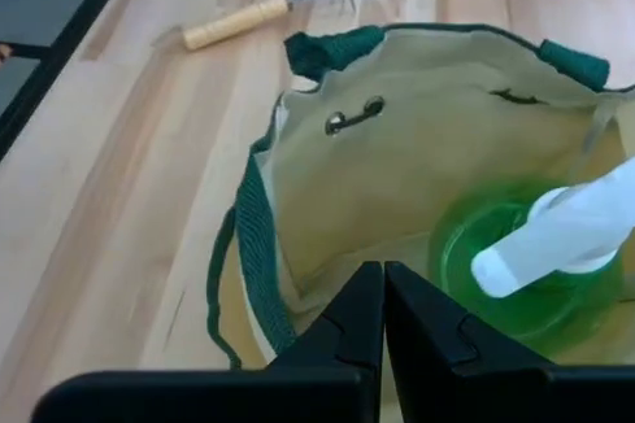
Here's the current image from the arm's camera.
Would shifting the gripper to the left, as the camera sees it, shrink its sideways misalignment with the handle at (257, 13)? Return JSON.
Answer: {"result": "yes"}
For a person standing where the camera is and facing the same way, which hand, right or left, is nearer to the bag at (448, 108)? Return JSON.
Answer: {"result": "right"}
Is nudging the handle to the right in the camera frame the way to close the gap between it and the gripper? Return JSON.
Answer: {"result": "yes"}
